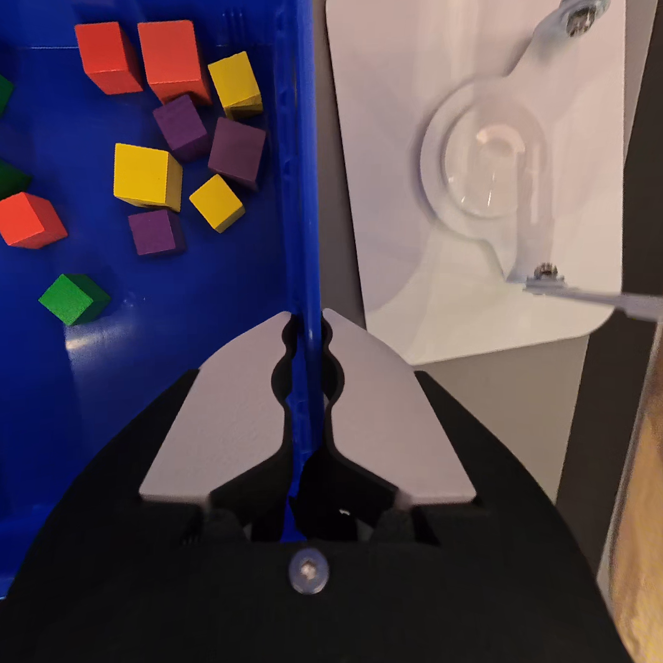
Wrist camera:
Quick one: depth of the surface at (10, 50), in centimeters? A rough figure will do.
approximately 16 cm
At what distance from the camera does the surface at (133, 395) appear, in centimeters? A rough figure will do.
approximately 20 cm
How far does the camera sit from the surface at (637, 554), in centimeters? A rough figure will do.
approximately 7 cm
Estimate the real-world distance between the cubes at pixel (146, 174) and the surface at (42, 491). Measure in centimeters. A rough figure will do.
approximately 20 cm
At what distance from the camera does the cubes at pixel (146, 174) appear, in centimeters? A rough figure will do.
approximately 16 cm
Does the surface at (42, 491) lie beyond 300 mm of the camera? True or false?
false
